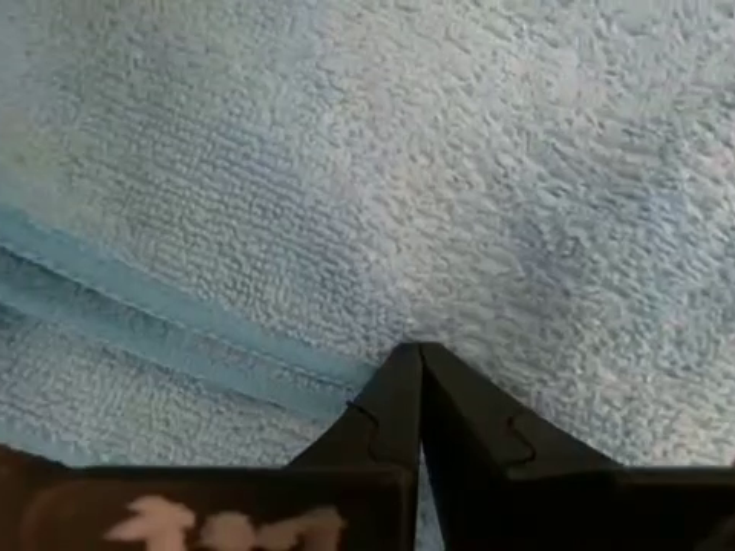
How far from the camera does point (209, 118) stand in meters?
0.10

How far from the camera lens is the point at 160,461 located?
10.2 cm

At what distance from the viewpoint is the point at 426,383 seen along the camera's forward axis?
0.284 ft

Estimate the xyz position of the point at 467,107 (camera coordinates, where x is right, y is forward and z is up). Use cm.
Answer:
(2.2, 10.8, 3.6)

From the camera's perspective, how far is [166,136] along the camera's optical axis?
100 mm

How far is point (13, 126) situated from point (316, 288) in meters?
0.07

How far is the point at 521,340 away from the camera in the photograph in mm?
110

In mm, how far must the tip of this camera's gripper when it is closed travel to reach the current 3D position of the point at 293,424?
29

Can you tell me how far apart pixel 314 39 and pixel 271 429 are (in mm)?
82

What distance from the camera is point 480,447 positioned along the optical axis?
2.51 inches

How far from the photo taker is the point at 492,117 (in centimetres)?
10.8

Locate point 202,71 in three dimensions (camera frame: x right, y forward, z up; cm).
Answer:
(-3.3, 10.0, 4.1)

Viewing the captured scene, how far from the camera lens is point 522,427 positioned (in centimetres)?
6.7

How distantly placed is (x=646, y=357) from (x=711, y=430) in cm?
2.2

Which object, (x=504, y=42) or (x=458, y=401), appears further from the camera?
(x=504, y=42)

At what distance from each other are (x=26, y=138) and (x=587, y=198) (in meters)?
0.12

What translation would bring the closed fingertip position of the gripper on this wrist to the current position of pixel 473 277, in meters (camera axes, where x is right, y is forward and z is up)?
(0.013, 0.000, 0.019)

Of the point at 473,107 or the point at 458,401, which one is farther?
the point at 473,107

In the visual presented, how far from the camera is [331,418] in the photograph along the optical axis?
0.11 meters

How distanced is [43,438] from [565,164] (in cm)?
12.3

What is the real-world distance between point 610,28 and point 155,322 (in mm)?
117

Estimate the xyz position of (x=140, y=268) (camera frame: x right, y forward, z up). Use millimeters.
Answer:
(-46, 101, 1)

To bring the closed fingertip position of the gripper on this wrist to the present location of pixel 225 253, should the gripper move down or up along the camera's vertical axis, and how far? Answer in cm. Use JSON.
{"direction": "up", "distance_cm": 2.4}

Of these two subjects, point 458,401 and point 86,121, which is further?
point 86,121

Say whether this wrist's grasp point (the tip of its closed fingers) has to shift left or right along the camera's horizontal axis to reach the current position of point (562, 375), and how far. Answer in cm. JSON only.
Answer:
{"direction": "right", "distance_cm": 3.2}
